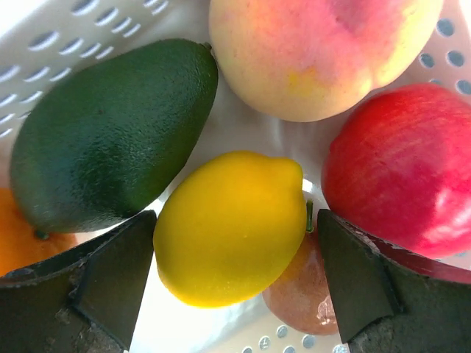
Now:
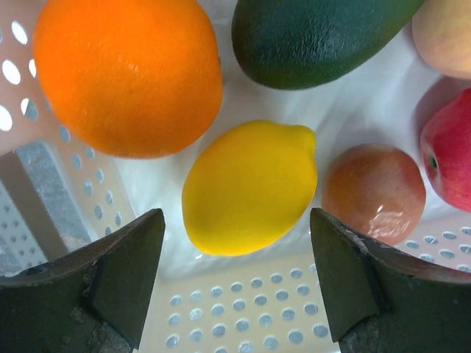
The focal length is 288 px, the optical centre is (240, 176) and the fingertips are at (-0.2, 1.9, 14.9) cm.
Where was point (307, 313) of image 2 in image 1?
out of view
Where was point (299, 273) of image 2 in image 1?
[266, 343]
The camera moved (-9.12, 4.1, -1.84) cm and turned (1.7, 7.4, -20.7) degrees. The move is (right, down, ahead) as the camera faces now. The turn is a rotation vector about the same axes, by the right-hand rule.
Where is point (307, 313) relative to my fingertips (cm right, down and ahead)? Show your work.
Match in image 1: out of view, so can't triangulate
Estimated depth ≈ 17.8 cm
Right of the camera = (x - centre x) · depth / focal length = (307 - 240) · 17.8 / 288 = 4.1 cm
Down from the camera = (y - centre y) · depth / focal length = (313 - 176) · 17.8 / 288 = 8.5 cm
From the fingertips = (right, down, depth) - fingertips = (4.1, 8.5, 17.8) - (-0.2, 1.9, 14.9) = (4.3, 6.6, 2.9) cm
Would the fingertips close on that exact spot? no
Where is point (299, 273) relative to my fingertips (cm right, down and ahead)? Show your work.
Match in image 1: (266, 343)
Lens distortion: small
Without the rotation = (266, 343) rotated by (-1.7, -7.4, 20.7) degrees = (166, 348)
Disparity in x = 166 - 299 = -133 px
Pixels from centre = 166 - 240 = -74 px
Depth = (focal length · move right - pixels from centre · move ahead) / disparity = (288 · (-9.12) - (-74) · (-1.84)) / (-133) = (-2626.56 - 136.16) / (-133) = -2762.72 / (-133) = 20.8 cm
Right of the camera = (x - centre x) · depth / focal length = (299 - 240) · 20.8 / 288 = 4.3 cm
Down from the camera = (y - centre y) · depth / focal length = (273 - 176) · 20.8 / 288 = 7.0 cm
From the fingertips = (right, down, depth) - fingertips = (4.3, 7.0, 20.8) - (-0.2, 1.9, 14.9) = (4.5, 5.1, 5.9) cm
Would the fingertips close on that exact spot? no
